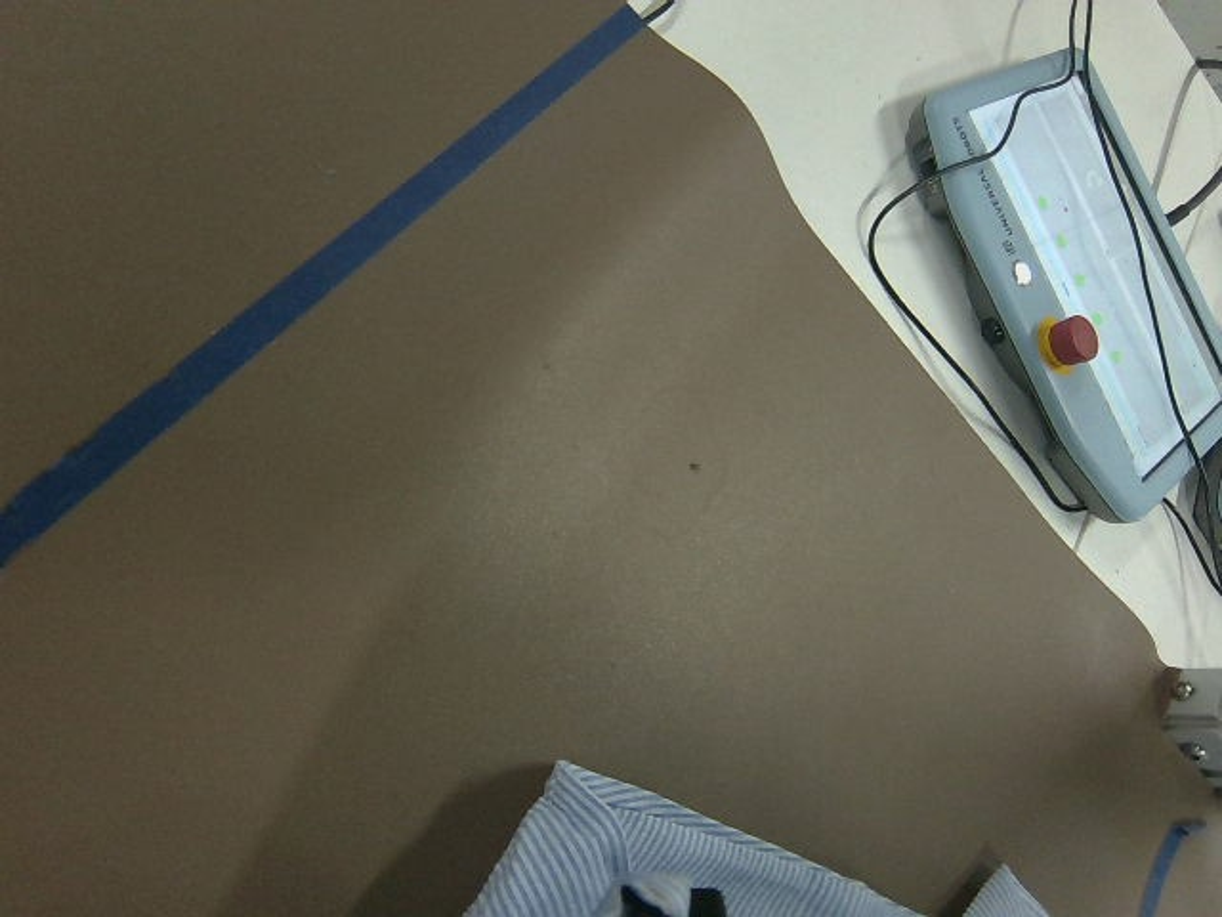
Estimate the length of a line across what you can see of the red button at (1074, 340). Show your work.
True size ≈ 3.0 cm
Opposite edges: (1050, 348), (1097, 333)
Size in the image = sqrt((1097 - 1050)^2 + (348 - 333)^2) = 49 px
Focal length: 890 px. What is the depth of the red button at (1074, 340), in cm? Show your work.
Distance from the camera = focal length * true size / size in the image = 890 * 3.0 / 49 = 54.5 cm
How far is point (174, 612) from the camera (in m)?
0.204
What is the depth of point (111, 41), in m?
0.223
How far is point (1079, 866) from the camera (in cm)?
34.9
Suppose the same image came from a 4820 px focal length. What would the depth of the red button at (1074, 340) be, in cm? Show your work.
Distance from the camera = focal length * true size / size in the image = 4820 * 3.0 / 49 = 295.1 cm
